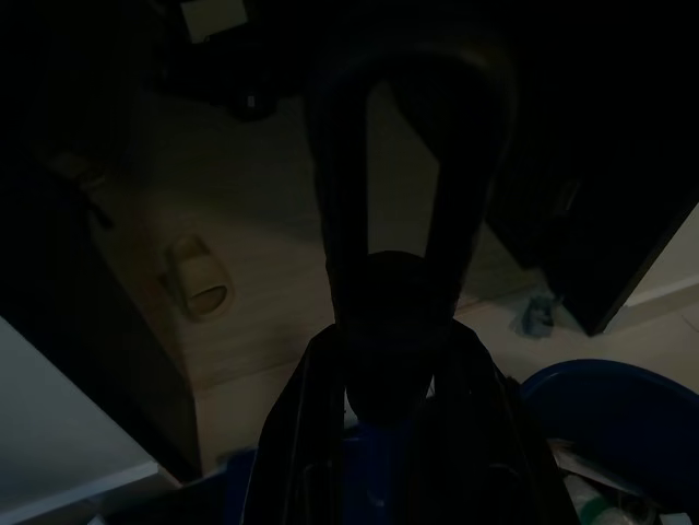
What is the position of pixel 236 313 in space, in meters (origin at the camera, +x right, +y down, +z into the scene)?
(-0.226, 0.109, 0.871)

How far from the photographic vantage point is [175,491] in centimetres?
65.8

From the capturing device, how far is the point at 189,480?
665 mm

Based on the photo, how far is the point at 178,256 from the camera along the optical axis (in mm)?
924

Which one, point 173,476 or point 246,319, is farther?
point 246,319

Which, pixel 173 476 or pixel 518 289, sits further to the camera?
pixel 518 289

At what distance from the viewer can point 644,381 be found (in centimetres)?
48.9

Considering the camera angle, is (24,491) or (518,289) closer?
(24,491)

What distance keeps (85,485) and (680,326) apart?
1007mm

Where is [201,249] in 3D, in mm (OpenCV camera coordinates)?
(-318, -17, 940)

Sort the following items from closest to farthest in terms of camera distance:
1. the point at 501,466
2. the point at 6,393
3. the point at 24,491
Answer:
the point at 501,466 → the point at 6,393 → the point at 24,491

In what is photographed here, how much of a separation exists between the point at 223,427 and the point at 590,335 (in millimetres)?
667

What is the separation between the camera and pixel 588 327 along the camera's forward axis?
2.658ft

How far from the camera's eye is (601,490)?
1.660ft

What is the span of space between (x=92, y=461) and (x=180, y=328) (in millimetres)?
322

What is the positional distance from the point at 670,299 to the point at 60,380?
934 millimetres

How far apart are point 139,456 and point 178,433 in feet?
0.180

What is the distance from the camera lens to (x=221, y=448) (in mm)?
701

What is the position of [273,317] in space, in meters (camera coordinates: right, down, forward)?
(-0.151, 0.116, 0.863)

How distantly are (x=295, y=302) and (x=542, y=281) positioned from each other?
499 millimetres

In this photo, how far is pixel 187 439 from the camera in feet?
2.148

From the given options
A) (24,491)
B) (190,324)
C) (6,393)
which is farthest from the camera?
(190,324)

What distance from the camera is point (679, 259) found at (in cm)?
71.4
